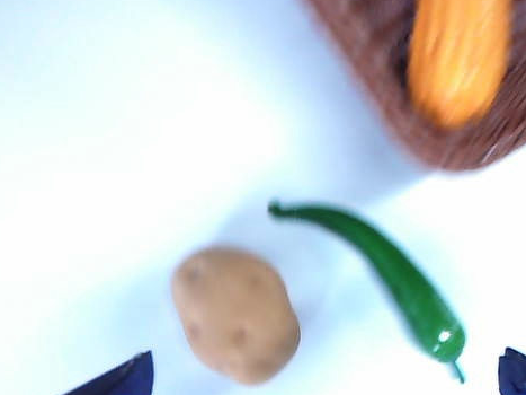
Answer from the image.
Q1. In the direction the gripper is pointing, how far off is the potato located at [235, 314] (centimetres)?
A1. 14.6 centimetres

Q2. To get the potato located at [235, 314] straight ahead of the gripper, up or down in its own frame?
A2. down

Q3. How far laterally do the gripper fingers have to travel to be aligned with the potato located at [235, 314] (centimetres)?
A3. left 5.2 centimetres

